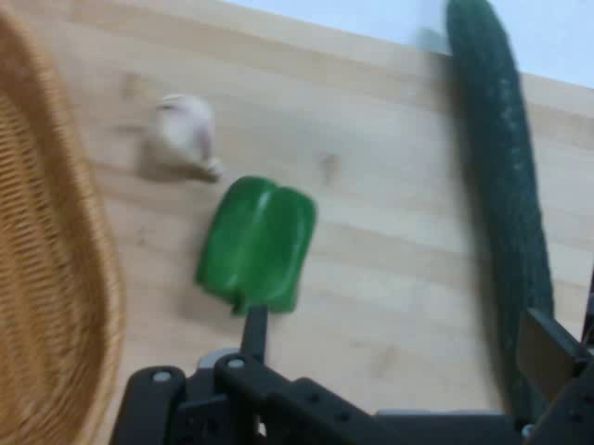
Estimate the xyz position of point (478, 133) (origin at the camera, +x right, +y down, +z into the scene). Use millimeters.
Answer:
(121, -59, 378)

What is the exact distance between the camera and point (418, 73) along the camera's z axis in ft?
1.310

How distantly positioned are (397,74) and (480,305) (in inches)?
6.68

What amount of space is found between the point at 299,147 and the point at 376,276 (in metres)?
0.104

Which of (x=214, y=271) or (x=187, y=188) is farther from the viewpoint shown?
(x=187, y=188)

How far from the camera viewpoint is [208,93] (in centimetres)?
39.6

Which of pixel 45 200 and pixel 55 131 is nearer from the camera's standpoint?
pixel 55 131

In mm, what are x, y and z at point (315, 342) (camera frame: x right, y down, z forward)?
(12, 80, 369)

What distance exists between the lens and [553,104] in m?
0.397

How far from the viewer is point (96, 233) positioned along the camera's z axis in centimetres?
31.1

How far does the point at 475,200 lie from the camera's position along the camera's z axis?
15.17 inches

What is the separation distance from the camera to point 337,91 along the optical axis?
39.7 cm

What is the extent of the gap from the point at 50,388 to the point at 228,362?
0.923ft

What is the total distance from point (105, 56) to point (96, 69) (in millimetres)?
11

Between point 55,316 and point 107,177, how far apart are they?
0.098m

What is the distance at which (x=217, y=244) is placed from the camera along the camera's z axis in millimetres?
324

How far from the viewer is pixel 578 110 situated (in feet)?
1.299

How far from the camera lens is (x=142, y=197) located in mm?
384

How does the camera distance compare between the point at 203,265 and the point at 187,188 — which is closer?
the point at 203,265

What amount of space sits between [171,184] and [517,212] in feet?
0.752

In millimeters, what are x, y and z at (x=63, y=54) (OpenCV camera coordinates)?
(-165, -119, 399)
